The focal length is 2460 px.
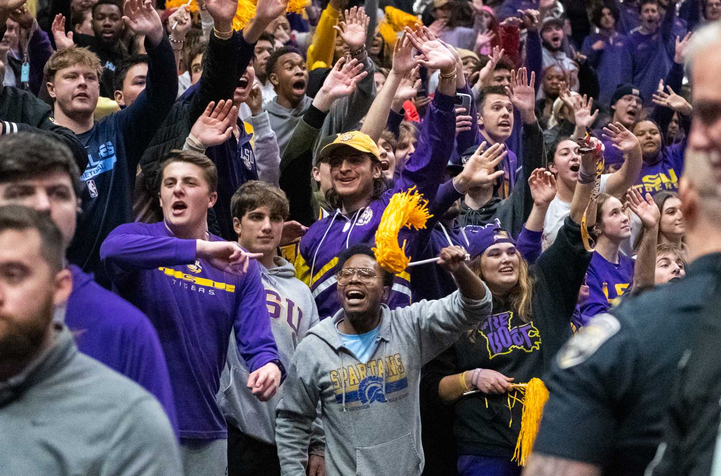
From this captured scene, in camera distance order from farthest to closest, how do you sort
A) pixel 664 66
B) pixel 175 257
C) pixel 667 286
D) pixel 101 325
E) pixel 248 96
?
1. pixel 664 66
2. pixel 248 96
3. pixel 175 257
4. pixel 101 325
5. pixel 667 286

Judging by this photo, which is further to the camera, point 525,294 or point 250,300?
point 525,294

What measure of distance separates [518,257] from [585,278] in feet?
2.79

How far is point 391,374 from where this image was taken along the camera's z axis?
10.3m

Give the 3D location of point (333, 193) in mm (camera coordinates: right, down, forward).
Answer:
(-128, -213, 11615)

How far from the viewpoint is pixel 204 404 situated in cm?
935

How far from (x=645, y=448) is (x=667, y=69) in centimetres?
1883

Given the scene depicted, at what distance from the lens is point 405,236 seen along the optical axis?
11148 millimetres

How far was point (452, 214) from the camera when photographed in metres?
12.9

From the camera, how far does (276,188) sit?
433 inches

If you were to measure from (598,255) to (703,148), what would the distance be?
8795 mm

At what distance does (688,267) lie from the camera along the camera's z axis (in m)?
4.73

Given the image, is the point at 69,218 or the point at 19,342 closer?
the point at 19,342

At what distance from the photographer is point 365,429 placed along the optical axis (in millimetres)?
10172

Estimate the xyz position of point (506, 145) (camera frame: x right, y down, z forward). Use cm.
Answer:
(95, -60, 1591)

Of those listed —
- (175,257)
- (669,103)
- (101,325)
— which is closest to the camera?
(101,325)

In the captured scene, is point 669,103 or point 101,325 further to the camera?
point 669,103

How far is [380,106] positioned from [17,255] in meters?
7.53

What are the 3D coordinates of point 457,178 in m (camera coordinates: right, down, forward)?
(0.46, -0.28, 11.52)

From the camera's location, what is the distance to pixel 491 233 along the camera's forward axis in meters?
11.7

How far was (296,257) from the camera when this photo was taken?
12.4 metres

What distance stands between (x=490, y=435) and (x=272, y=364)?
91.2 inches

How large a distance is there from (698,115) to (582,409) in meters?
0.60
